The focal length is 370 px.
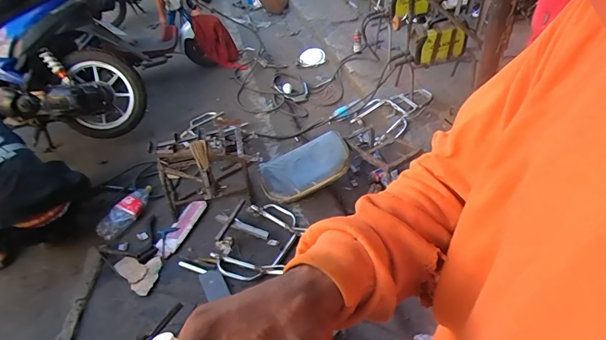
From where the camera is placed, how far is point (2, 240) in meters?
1.411

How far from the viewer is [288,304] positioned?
21.9cm

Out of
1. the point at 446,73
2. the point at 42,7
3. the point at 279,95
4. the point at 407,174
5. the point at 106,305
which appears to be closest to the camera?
the point at 407,174

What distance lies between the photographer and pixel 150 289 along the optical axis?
1.500 meters

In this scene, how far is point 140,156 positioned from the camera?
224.6 cm

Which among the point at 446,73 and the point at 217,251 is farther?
the point at 446,73

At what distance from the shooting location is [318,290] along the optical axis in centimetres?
22.9

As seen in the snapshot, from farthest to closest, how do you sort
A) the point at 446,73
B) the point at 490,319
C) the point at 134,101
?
the point at 446,73 > the point at 134,101 > the point at 490,319

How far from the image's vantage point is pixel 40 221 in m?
1.450

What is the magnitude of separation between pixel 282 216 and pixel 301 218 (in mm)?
93

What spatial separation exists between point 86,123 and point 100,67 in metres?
0.349

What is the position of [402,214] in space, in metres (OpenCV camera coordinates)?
(0.078, 0.035, 0.292)

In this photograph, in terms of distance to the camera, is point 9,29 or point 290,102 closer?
point 9,29

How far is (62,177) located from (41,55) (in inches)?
30.20

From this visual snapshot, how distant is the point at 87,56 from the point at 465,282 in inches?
90.31

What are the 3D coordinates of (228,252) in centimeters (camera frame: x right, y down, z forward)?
(-32.4, 36.1, 161.5)

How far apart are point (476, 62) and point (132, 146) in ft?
7.640

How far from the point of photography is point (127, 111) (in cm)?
224.4

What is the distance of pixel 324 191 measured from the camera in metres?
1.952

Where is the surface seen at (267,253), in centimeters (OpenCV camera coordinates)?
(-15.3, 36.2, 159.8)

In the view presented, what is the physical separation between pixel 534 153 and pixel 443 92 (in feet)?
8.307

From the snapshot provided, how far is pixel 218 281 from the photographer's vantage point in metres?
1.478

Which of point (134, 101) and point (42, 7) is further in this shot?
point (134, 101)
